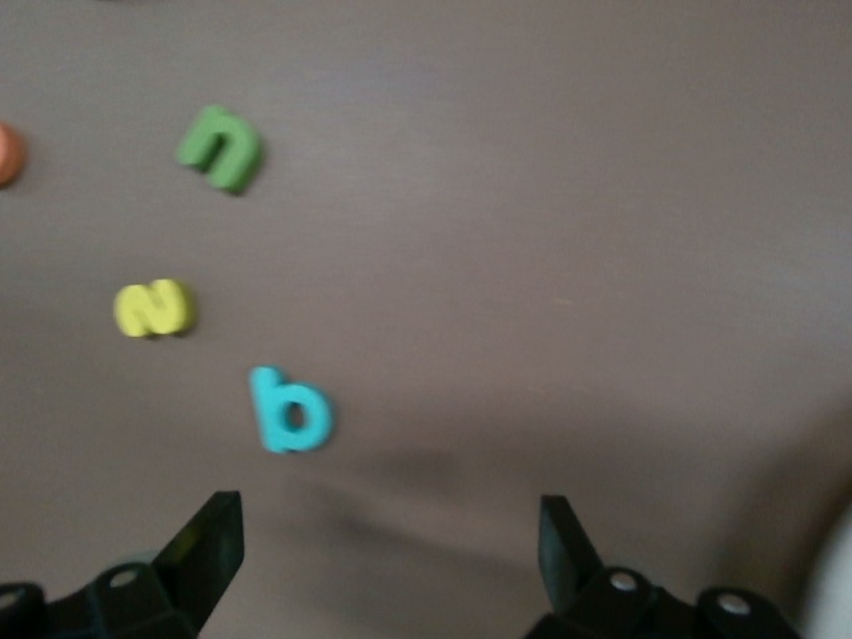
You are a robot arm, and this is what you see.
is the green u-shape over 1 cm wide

yes

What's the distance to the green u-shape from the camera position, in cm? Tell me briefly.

Somewhere near 18.9 cm.

